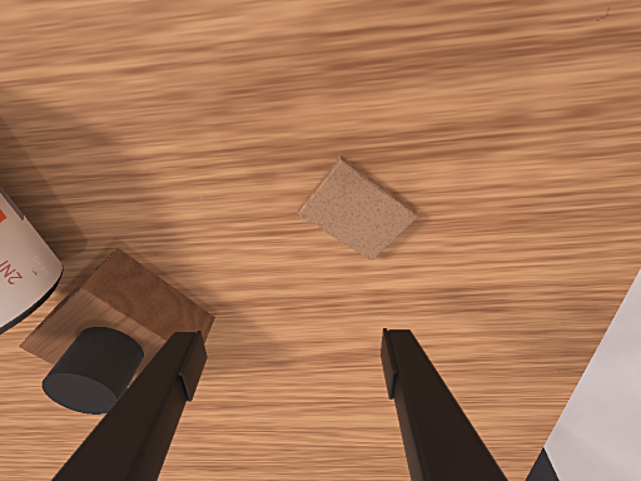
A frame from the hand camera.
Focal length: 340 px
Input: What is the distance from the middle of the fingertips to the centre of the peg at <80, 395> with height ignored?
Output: 14 centimeters
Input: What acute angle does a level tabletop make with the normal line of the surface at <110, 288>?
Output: 0 deg
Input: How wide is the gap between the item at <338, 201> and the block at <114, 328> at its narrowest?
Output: 10 centimeters
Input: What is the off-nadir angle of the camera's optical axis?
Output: 35 deg
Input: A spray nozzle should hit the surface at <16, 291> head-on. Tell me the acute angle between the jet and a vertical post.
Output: 77 deg
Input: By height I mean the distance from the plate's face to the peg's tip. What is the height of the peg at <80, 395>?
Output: 3 centimeters
